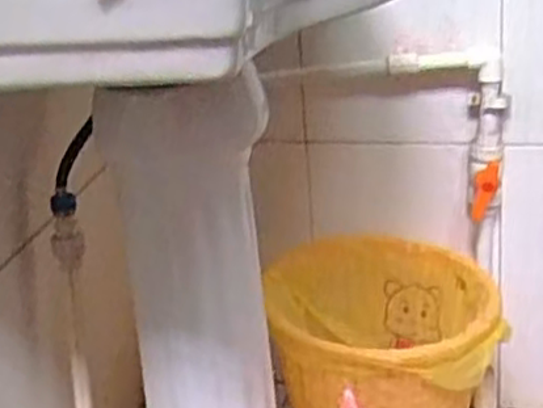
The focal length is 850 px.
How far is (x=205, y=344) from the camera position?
86.3 centimetres

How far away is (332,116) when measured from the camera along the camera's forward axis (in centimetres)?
110.5

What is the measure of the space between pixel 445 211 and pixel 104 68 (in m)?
0.779

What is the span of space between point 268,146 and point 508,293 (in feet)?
1.302

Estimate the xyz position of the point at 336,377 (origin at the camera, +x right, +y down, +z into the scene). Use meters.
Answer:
(0.069, 0.188, 0.975)

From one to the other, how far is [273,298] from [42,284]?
325 mm

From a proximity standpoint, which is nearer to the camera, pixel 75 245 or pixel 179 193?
pixel 179 193

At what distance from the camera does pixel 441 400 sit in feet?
3.313

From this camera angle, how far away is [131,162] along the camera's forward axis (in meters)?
0.774

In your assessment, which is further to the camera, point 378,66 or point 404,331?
point 404,331

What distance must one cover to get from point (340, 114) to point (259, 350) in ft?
1.151

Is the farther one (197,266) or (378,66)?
(378,66)

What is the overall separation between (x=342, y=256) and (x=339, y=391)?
231mm

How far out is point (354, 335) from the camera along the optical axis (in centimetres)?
118.4

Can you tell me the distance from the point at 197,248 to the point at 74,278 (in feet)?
0.639

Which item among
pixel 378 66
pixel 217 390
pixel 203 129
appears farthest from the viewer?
pixel 378 66

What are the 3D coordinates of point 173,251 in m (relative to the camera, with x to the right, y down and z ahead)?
(-0.094, 0.045, 0.825)

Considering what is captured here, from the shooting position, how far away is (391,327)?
118.5 centimetres

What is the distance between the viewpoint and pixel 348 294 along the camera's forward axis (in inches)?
46.09

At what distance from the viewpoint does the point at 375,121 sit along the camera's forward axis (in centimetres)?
110.5

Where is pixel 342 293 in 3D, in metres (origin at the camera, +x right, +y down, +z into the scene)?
(0.092, 0.117, 1.171)

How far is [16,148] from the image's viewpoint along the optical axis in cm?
86.1

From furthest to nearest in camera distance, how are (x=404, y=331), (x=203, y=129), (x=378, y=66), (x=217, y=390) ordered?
(x=404, y=331) > (x=378, y=66) > (x=217, y=390) > (x=203, y=129)
